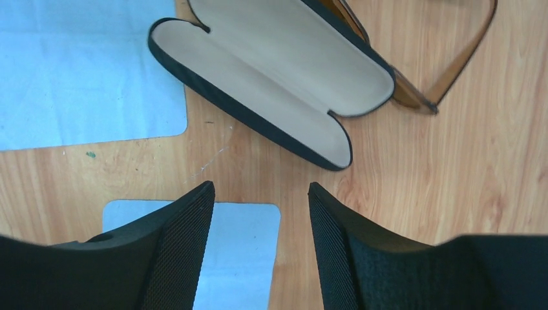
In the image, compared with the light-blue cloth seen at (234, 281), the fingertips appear higher.
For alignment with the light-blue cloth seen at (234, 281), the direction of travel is left.
